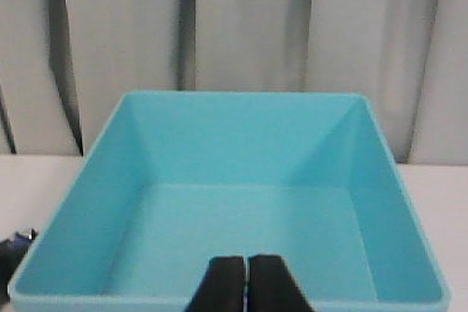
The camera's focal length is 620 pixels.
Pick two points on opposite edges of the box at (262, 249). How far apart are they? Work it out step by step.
True size ~ 23.7 cm
Edges: (24, 263), (425, 241)
Apparent size = sqrt((425 - 24)**2 + (263 - 241)**2) = 402 px
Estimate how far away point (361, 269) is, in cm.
51.2
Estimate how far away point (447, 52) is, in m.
0.614
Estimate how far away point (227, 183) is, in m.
0.636
